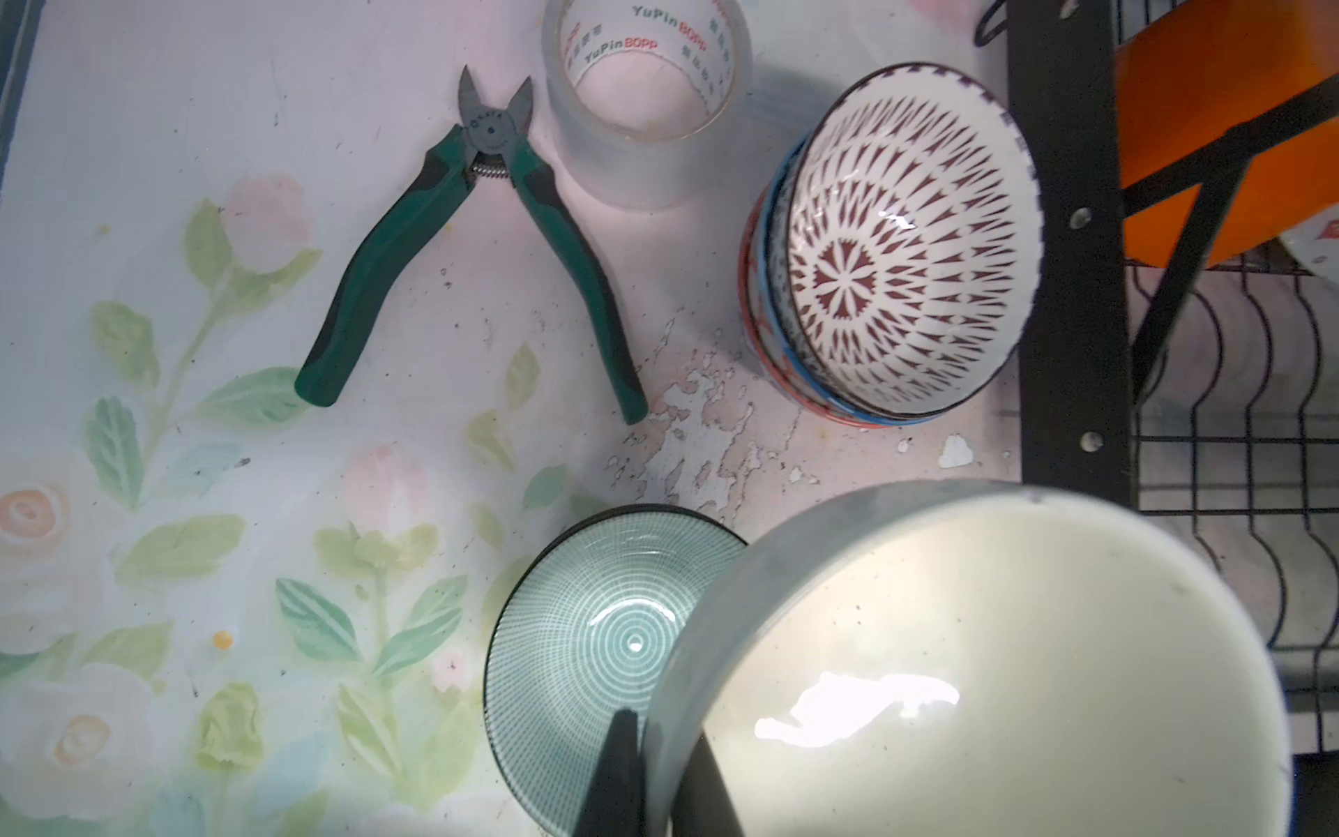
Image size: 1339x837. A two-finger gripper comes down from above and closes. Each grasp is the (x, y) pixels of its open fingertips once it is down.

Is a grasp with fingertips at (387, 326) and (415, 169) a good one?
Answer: No

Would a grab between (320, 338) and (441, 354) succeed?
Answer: No

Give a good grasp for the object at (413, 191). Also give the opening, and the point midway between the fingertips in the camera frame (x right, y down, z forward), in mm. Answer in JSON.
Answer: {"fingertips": [[409, 129], [481, 252]], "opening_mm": 67, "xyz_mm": [-103, -124, 234]}

